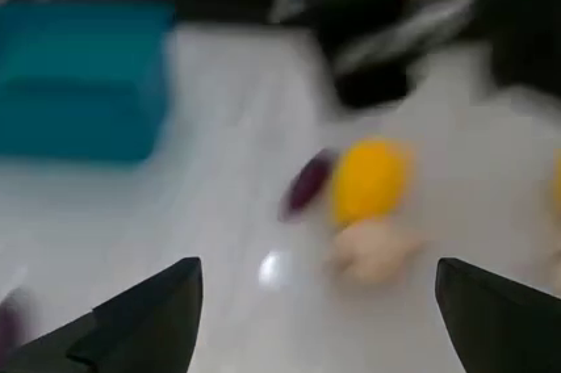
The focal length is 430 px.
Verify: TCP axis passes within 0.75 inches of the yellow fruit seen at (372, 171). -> No
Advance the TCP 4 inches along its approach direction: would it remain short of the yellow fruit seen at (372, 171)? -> Yes
